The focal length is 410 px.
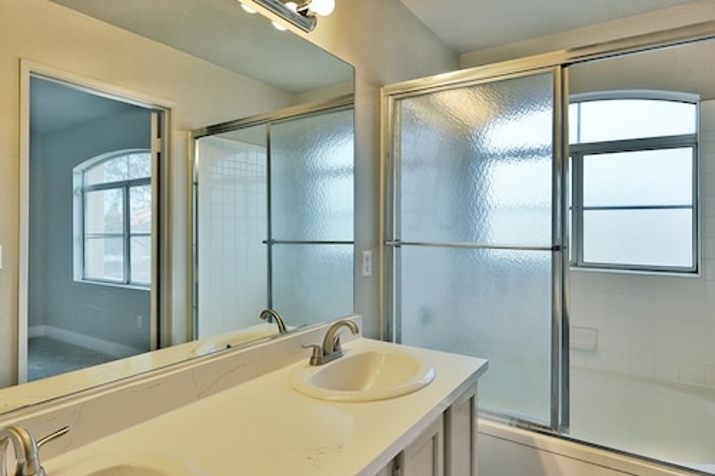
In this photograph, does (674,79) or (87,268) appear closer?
(87,268)

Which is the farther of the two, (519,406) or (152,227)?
(519,406)

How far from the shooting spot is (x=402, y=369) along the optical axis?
58.3 inches

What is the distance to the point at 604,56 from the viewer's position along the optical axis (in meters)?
1.57

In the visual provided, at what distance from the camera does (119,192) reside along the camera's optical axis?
103 centimetres

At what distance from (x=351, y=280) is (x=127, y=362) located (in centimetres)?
102

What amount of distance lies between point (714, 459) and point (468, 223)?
1676 millimetres

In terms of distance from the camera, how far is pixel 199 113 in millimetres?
1228

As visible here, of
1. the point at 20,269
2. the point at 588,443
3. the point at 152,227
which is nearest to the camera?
the point at 20,269

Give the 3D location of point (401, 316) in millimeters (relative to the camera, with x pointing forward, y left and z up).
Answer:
(2143, -228, -402)

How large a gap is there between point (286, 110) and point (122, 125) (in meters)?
0.65

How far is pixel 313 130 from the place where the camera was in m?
1.72

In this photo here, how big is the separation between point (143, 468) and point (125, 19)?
1032mm

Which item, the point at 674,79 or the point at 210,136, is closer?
the point at 210,136

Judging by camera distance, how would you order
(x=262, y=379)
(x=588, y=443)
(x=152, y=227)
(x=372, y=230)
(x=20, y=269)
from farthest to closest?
1. (x=372, y=230)
2. (x=588, y=443)
3. (x=262, y=379)
4. (x=152, y=227)
5. (x=20, y=269)

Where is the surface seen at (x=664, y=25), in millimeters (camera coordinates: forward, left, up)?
(2265, -1748, 1213)

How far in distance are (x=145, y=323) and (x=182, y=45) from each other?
0.78 metres

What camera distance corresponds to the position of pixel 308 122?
169 cm

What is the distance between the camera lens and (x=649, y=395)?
2.44 meters

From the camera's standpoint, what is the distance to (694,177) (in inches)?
95.4

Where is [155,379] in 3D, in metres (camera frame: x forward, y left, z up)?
(1.07, 0.51, -0.35)

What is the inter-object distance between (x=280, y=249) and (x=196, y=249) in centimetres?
41

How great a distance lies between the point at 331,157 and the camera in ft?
6.05
